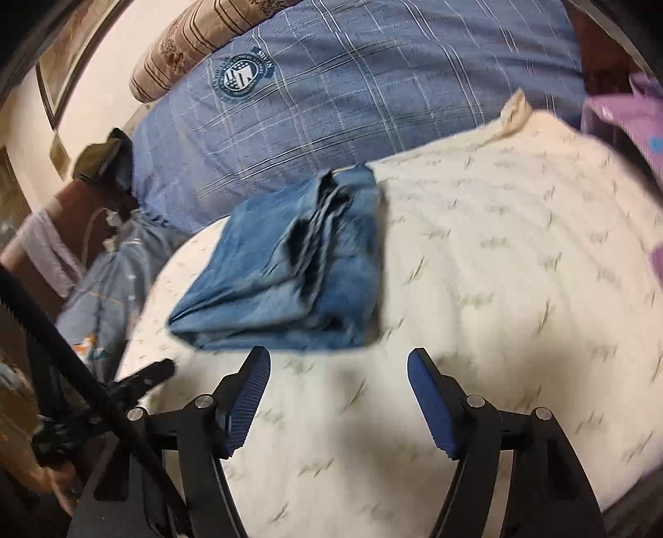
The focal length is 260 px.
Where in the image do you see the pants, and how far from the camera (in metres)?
[290,265], 0.141 metres

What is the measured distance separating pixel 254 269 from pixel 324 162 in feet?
1.10

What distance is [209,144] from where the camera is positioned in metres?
0.46

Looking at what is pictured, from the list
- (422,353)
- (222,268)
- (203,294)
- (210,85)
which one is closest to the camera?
(422,353)

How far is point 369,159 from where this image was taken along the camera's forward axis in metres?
0.40

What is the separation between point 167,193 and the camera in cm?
54.4

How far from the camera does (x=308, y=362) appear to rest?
0.18m

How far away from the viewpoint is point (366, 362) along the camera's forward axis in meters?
0.16

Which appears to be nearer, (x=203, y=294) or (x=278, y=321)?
(x=278, y=321)

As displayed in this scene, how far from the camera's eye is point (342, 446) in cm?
13.0

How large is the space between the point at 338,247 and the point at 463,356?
11.0 cm

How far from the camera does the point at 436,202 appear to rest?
238 millimetres

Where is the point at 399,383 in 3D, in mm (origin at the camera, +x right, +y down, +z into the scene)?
(38, 60, 140)

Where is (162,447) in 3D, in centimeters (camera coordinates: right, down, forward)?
(-5.9, 5.6, 5.8)

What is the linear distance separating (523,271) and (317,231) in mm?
151

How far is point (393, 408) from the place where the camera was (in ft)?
0.43

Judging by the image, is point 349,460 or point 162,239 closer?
point 349,460

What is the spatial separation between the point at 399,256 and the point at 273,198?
0.15m
